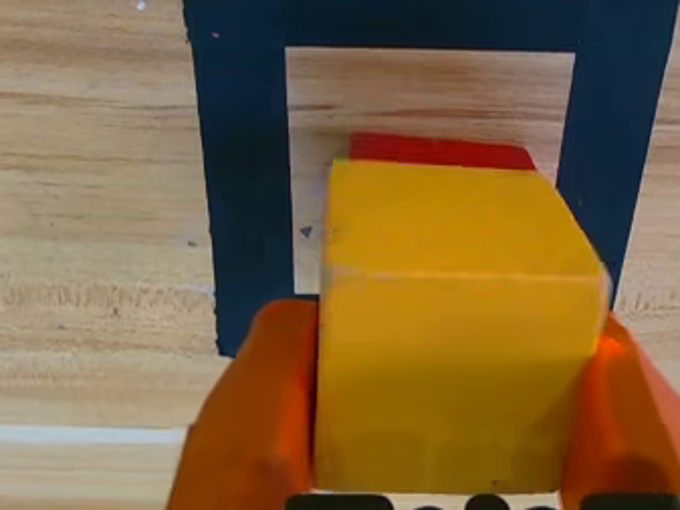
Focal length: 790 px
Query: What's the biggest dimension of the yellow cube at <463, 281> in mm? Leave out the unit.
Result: 57
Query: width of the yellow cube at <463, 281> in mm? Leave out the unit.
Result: 41
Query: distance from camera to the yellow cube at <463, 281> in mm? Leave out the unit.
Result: 112
